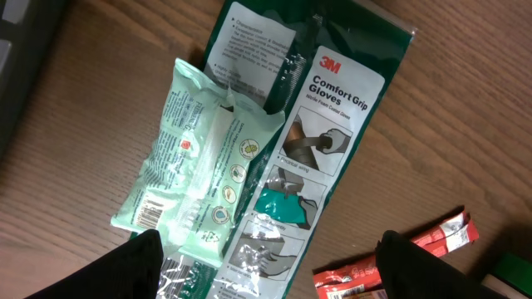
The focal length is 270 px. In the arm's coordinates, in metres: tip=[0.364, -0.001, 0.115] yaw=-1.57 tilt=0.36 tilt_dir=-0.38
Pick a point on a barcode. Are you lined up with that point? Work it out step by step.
Barcode: pixel (150, 213)
Where the gripper would land: (247, 177)
Gap right in the image ≈ -0.066 m
Gap up in the image ≈ -0.021 m
Image right, in the arm's axes = (cos(yaw), sin(yaw)) = (cos(-1.57), sin(-1.57)) = (0.001, -1.000)
Image up, in the arm's axes = (-sin(yaw), cos(yaw)) = (1.000, 0.001)
Move = gap right · image right + gap up · image up = -0.066 · (0.001, -1.000) + (-0.021) · (1.000, 0.001) = (-0.021, 0.066) m
Target = tip + move = (0.364, -0.001) + (-0.021, 0.066) = (0.343, 0.065) m
Distance to move = √((-0.021)² + 0.066²) = 0.069 m
Lined up (within 0.02 m)? 0.069 ≥ 0.02, so no
